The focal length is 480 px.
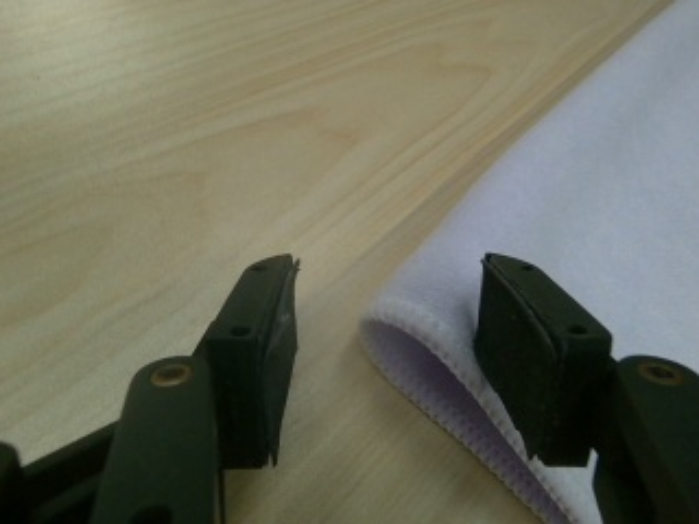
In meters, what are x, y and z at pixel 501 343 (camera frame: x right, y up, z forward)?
(0.028, -0.015, 0.087)

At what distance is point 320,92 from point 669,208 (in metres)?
0.147

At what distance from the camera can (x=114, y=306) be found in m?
0.117

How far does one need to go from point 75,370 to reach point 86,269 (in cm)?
2.6

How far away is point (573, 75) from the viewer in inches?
8.71

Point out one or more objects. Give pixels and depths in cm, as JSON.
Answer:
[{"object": "cloth", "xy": [645, 197], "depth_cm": 19.0}]

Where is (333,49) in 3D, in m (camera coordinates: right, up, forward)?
(-0.006, 0.082, 0.183)

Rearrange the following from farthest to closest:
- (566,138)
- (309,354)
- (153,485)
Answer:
(566,138) → (309,354) → (153,485)

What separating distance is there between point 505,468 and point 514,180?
0.316ft

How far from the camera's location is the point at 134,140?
139 mm

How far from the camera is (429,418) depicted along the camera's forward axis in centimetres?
11.7

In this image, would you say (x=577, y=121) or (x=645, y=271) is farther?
(x=577, y=121)

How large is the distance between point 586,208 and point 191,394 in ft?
0.519

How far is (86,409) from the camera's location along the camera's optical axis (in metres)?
0.105

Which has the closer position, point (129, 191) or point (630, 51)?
point (129, 191)

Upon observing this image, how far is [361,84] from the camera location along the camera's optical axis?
178mm

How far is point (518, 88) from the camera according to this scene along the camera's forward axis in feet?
0.668

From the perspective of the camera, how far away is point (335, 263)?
0.460ft
